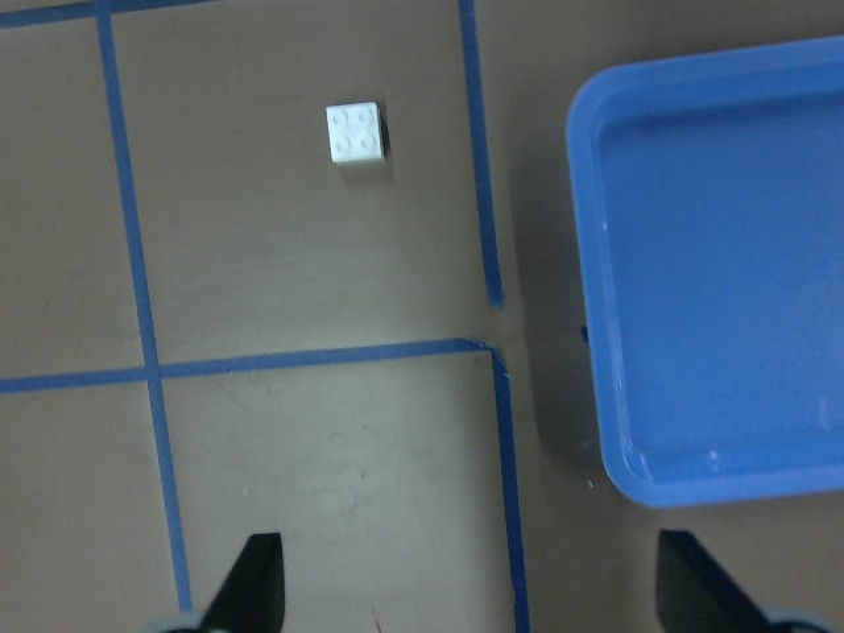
1 cm wide hole, the white block near (352, 121) pass or not -> No
Estimate depth: the blue tray near (707, 157). (Unit: centimeters) -> 39.4 cm from the camera.
Distance of the white block near (352, 121) from the lens in centimeters? -> Its depth is about 39.1 cm.
